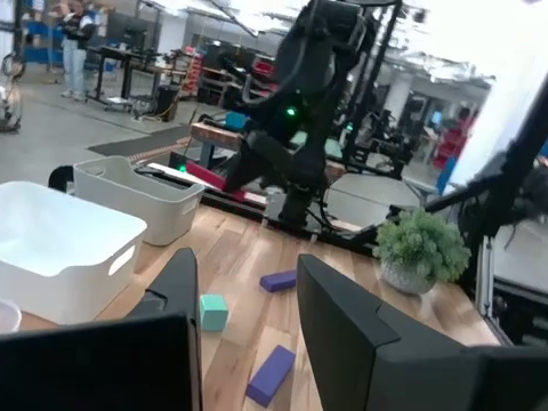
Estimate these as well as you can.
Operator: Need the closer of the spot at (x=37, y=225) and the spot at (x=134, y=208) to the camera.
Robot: the spot at (x=37, y=225)
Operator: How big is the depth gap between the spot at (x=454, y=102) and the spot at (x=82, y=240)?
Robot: 3351 millimetres
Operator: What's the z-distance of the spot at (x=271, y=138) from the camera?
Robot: 563 millimetres
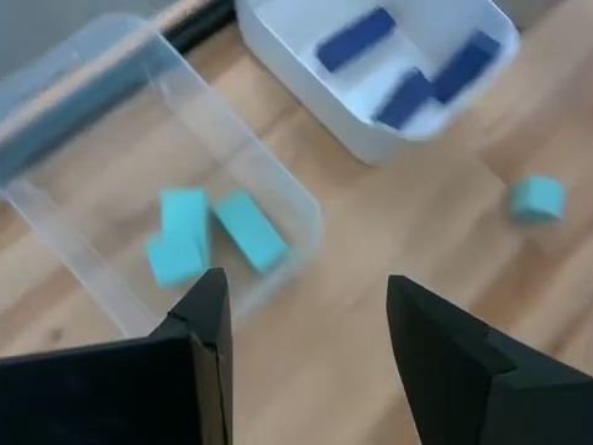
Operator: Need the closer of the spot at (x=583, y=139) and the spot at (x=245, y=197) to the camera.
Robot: the spot at (x=245, y=197)
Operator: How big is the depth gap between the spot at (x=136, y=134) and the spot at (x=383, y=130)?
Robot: 49 millimetres
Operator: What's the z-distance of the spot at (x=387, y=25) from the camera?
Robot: 357 millimetres
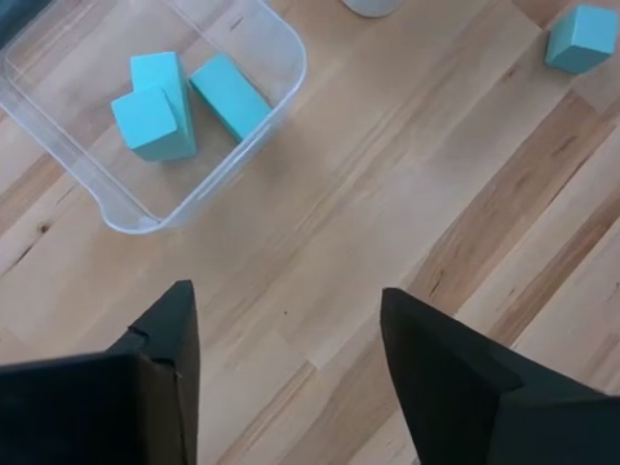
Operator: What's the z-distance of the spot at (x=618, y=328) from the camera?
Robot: 310 millimetres
